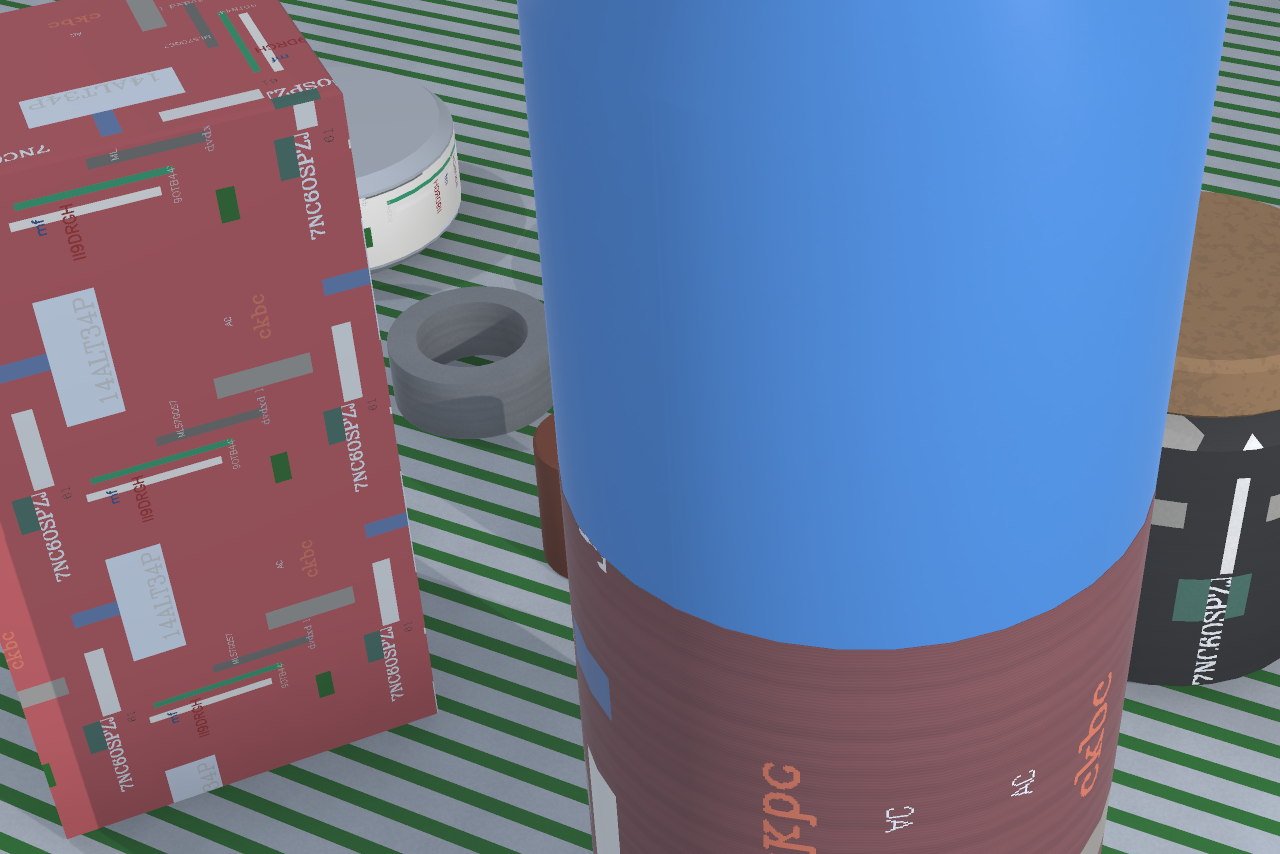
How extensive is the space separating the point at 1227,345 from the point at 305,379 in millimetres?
190

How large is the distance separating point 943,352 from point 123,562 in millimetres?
228

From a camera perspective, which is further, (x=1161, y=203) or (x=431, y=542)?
(x=431, y=542)

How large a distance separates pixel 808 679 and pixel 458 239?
1.279ft

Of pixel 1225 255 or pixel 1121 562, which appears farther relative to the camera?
pixel 1225 255

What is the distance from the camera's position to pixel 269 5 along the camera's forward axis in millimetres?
393

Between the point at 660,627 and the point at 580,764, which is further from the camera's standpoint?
the point at 580,764

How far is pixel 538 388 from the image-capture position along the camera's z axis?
1.801ft

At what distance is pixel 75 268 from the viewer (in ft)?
1.185

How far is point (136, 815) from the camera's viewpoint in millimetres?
443

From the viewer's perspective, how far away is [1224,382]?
15.89 inches

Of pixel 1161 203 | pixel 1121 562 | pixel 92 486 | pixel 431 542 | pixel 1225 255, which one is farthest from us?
pixel 431 542

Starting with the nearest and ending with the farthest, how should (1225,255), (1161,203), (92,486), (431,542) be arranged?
(1161,203)
(92,486)
(1225,255)
(431,542)

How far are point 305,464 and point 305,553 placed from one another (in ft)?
0.077

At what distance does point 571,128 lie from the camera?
232mm

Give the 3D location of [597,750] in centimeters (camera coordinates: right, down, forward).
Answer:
(-0.7, 5.1, 30.8)

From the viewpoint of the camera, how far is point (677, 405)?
0.243 metres

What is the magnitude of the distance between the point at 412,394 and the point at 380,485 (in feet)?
0.426

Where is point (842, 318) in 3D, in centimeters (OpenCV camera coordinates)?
(2.3, -1.2, 22.5)

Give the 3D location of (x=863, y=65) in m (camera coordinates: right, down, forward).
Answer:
(0.024, -0.038, 0.209)

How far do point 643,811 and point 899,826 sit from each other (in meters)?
0.042

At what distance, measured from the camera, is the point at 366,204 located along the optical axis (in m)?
0.598

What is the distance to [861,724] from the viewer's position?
0.266m
